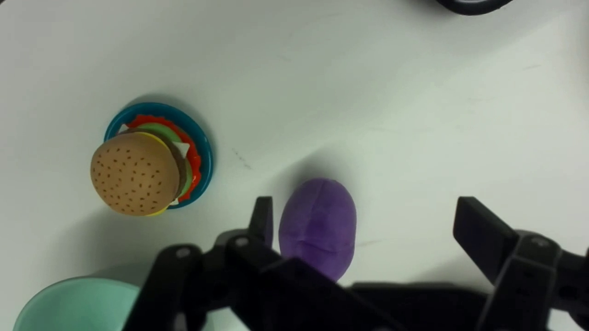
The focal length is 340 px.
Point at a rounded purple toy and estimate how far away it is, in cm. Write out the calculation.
Position in the image: (318, 222)
Edges: (285, 206), (355, 240)
Apparent span = √((355 - 285)² + (240 - 206)²) = 78 px
Physical span ≈ 5.9 cm
Distance = focal length · physical span / apparent span = 340 · 5.9 / 78 = 25.7 cm
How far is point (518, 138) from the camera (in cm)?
28.1
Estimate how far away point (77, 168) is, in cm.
32.2
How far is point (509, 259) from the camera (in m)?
0.098
